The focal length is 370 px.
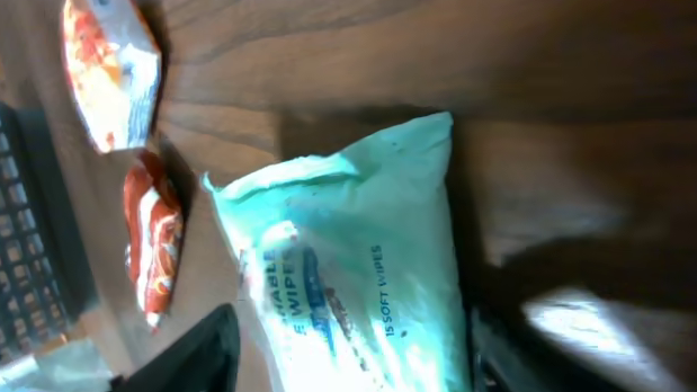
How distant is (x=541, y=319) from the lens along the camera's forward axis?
82 mm

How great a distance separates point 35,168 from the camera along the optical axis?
48.2 centimetres

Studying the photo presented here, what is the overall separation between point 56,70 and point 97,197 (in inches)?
5.22

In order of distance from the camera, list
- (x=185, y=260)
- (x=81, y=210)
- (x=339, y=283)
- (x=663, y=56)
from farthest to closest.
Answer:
1. (x=81, y=210)
2. (x=185, y=260)
3. (x=339, y=283)
4. (x=663, y=56)

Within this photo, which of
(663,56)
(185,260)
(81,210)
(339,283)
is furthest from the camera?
(81,210)

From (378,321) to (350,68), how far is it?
67 mm

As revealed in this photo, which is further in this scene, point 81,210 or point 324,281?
point 81,210

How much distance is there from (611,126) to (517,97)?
1.7 cm

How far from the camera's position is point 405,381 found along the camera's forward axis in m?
0.081

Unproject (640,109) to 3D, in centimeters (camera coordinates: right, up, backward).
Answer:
(4.9, 1.4, -6.1)

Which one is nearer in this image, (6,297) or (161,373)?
(161,373)

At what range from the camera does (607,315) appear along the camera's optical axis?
7.3 centimetres

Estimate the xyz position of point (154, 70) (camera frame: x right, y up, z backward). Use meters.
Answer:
(-0.097, 0.063, -0.179)

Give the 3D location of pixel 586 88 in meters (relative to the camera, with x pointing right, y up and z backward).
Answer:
(0.042, 0.019, -0.065)

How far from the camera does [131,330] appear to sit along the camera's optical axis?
1.439ft

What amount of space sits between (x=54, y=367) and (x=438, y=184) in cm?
112.3

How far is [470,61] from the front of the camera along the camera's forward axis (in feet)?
0.257

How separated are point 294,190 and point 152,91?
14.2 centimetres

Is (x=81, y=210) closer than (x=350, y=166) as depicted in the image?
No

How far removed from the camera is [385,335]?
0.081m

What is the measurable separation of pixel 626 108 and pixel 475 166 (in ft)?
0.096

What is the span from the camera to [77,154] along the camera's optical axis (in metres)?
0.396

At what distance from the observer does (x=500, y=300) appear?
0.088 metres
